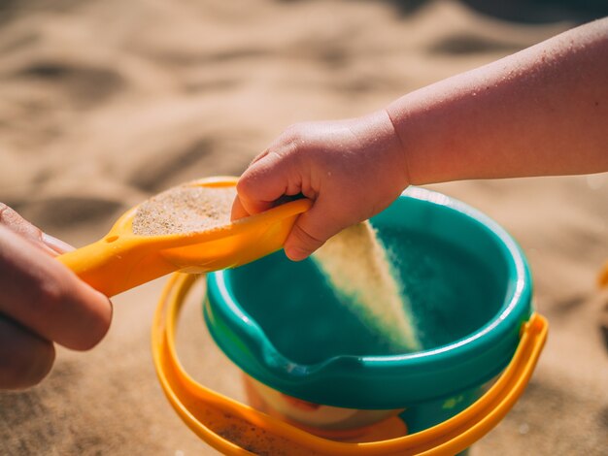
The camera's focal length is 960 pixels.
[request] What would a ruler say the bucket rim at (x=379, y=364) is, lengthwise?
[reply] Roughly 14.3 centimetres.
[request] Find the distance between the bucket rim at (x=379, y=364) and the camera.
[reply] Roughly 42.7 centimetres.
[request] Camera distance of the yellow sand shovel at (x=181, y=248)?
[reply] Roughly 42.0 centimetres.
